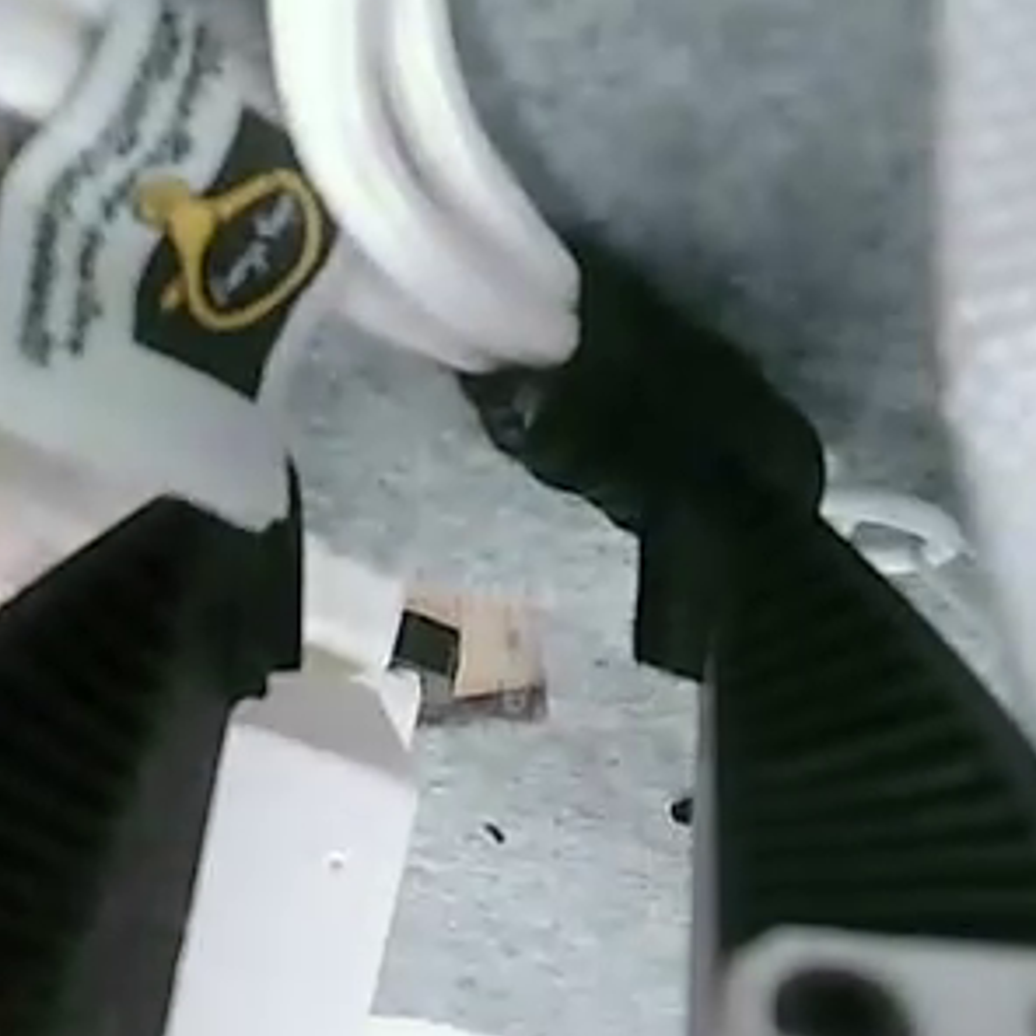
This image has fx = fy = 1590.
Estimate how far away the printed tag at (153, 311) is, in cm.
9.5
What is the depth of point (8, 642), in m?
0.10
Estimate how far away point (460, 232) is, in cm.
10.4
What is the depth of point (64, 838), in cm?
9.2
